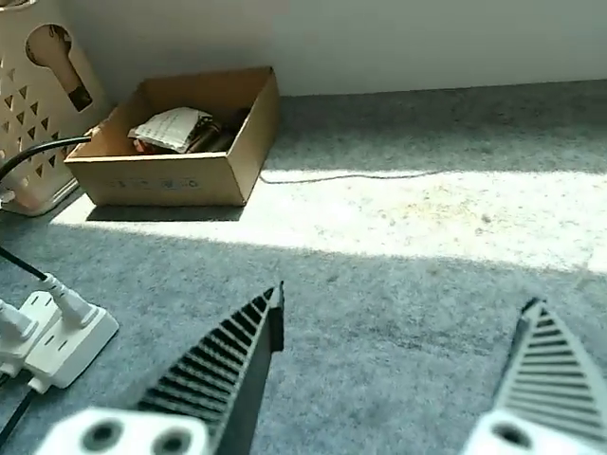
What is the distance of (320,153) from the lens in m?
0.382

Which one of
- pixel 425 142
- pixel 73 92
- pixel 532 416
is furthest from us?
pixel 73 92

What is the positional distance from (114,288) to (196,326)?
0.079 metres

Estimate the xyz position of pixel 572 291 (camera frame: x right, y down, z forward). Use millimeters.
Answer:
(149, 35, 237)

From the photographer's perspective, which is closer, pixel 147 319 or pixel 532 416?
pixel 532 416

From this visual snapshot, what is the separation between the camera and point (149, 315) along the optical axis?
282 millimetres

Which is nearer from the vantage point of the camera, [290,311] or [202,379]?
[202,379]

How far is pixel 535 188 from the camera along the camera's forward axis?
301 mm

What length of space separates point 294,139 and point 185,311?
0.200 m

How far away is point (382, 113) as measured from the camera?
0.413m

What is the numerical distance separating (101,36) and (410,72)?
33.7cm

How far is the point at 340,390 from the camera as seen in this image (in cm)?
22.1

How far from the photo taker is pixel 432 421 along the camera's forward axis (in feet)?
0.664

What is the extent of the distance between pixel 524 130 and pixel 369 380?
253mm

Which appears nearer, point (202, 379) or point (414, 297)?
point (202, 379)

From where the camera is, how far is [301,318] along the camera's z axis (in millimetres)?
257

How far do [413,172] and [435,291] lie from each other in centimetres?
11.8

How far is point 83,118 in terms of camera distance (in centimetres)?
41.3

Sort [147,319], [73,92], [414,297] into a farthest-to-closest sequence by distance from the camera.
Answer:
[73,92]
[147,319]
[414,297]

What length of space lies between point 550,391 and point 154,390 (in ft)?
0.250

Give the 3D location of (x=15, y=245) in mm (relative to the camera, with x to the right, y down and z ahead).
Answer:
(-243, 15, 363)

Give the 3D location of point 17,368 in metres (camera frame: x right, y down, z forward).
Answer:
(-0.172, 0.085, 0.259)

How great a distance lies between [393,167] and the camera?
1.143 feet
